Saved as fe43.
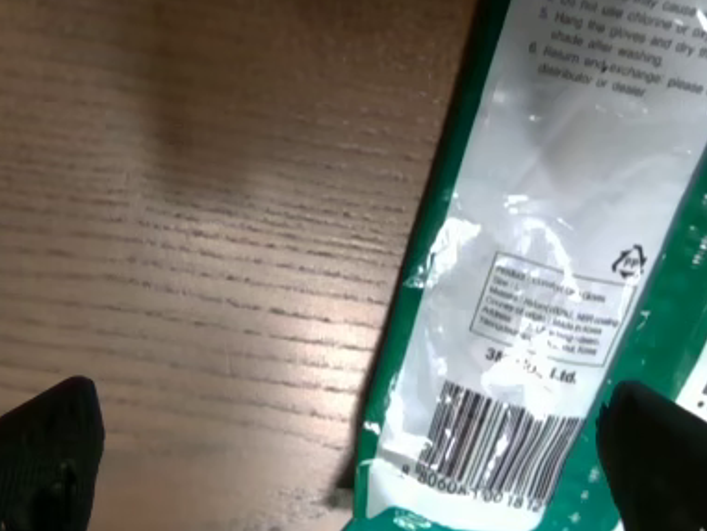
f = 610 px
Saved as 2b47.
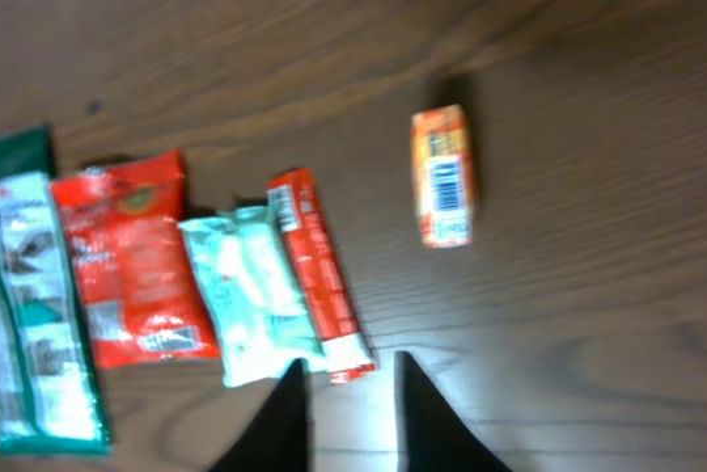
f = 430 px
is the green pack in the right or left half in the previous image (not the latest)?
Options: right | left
right
